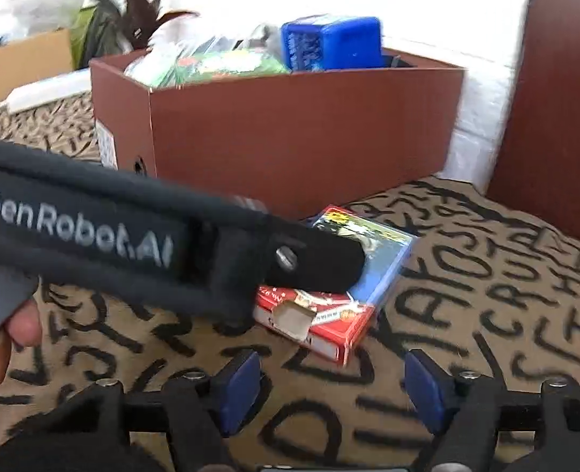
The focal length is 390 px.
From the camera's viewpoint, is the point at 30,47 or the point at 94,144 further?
the point at 30,47

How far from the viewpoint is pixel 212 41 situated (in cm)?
29.4

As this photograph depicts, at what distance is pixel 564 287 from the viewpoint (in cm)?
21.6

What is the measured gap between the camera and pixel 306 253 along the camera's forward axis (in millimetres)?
111

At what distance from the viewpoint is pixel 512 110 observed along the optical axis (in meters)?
0.299

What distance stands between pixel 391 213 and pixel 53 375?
24.0 centimetres

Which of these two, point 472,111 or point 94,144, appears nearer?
point 472,111

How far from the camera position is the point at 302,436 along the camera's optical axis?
14.7cm

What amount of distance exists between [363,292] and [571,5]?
0.285 metres

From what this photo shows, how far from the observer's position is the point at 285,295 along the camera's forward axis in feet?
0.609

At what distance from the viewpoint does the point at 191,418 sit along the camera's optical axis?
0.075 m

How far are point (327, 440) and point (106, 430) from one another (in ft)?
0.341

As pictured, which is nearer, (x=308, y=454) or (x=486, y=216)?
(x=308, y=454)

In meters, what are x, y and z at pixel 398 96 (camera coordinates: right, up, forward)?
(0.077, 0.103, 0.275)

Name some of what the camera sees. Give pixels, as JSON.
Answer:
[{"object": "strap", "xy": [77, 230]}]

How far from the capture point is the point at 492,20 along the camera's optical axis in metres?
0.293

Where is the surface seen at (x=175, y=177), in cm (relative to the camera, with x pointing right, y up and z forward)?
(-6.0, 3.0, 20.2)

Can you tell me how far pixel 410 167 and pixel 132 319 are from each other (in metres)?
0.253
